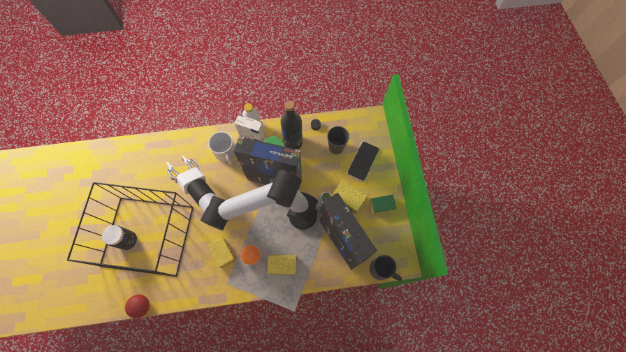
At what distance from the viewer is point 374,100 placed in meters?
2.513

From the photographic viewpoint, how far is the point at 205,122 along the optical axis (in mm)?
2445

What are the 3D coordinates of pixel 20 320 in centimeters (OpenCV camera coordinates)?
(-100.1, 49.4, 126.8)

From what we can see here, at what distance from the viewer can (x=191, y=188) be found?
1.255 m

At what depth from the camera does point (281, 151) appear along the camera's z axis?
1.168m

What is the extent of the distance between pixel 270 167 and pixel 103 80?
6.417ft

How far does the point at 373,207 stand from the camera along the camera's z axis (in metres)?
1.374

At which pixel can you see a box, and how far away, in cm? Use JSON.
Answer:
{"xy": [266, 160], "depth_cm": 116.8}

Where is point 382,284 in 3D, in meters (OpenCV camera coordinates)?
(0.382, 0.597, 2.036)

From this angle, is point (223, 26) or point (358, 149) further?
point (223, 26)

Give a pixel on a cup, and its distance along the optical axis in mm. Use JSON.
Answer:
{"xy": [337, 139], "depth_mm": 1479}

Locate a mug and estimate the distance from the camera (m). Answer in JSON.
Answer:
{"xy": [221, 145], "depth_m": 1.483}

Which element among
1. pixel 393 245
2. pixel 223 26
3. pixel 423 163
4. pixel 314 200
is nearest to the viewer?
pixel 314 200

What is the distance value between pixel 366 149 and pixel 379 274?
18.97 inches

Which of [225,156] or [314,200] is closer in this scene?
[314,200]

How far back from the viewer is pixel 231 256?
1309 millimetres

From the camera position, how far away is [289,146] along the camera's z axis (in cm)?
144.1

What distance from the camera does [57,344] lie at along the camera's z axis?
2.000 m

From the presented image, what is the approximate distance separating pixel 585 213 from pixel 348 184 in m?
1.777

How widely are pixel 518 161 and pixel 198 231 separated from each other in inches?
80.16
